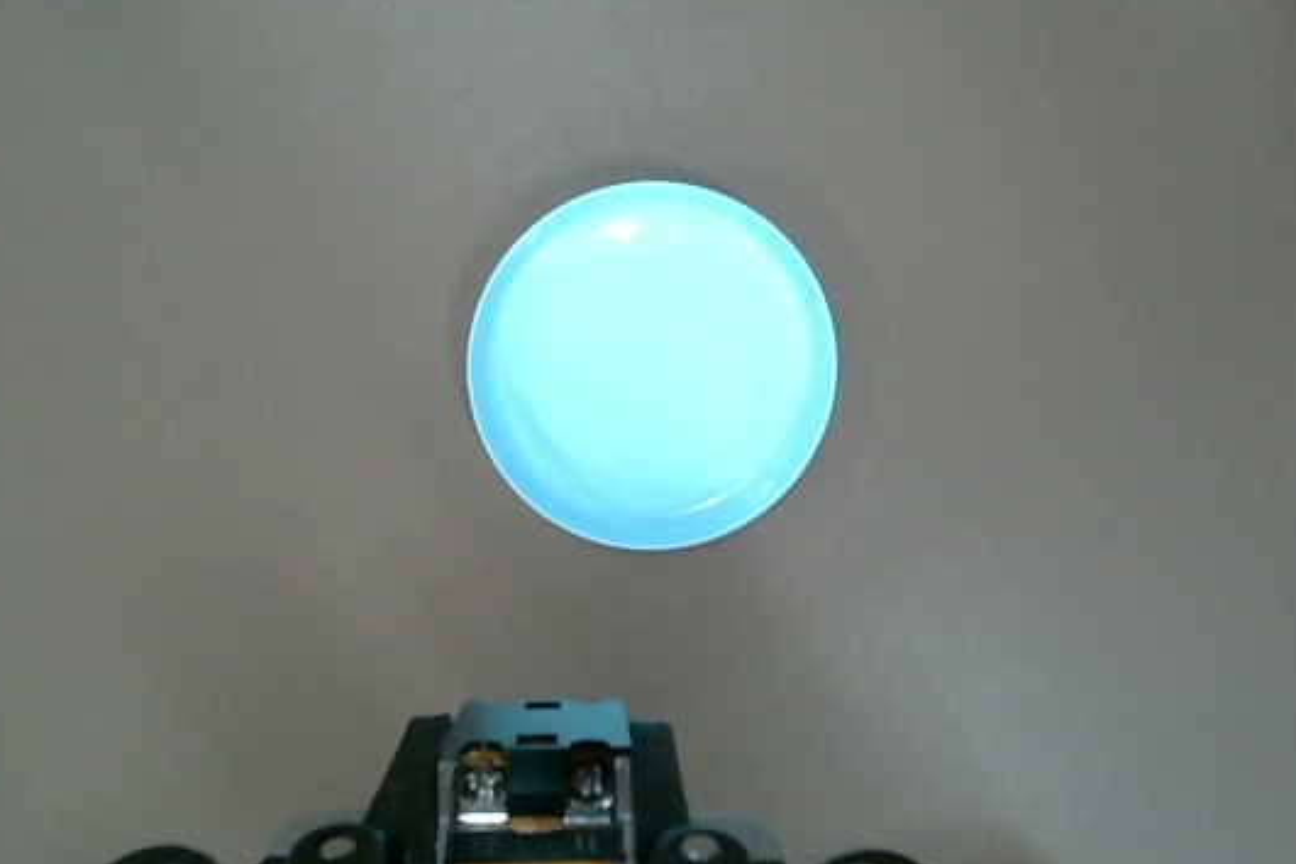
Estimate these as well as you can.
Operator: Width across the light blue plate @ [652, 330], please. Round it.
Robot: 19cm
